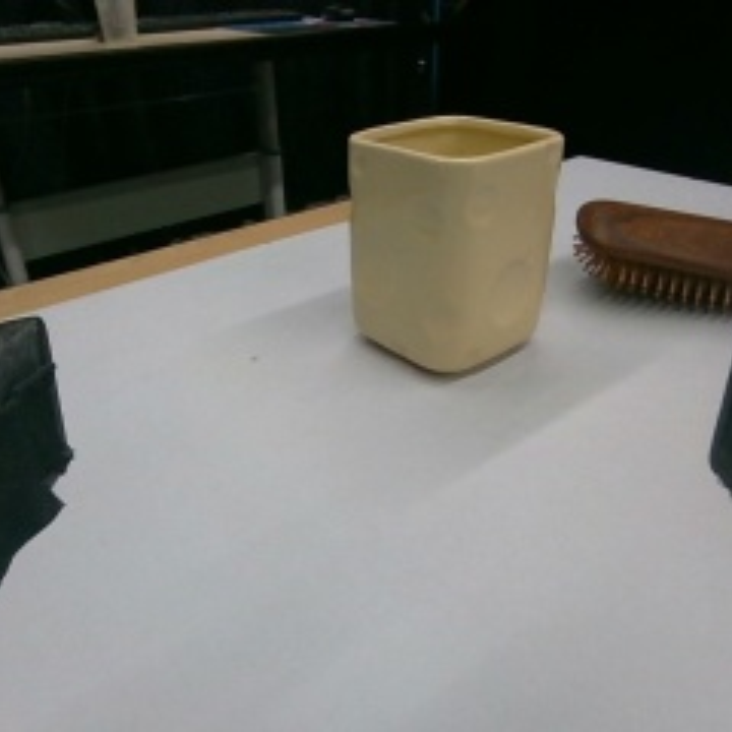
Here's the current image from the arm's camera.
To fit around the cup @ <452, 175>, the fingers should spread 9.8 cm.
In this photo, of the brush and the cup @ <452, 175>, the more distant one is the brush.
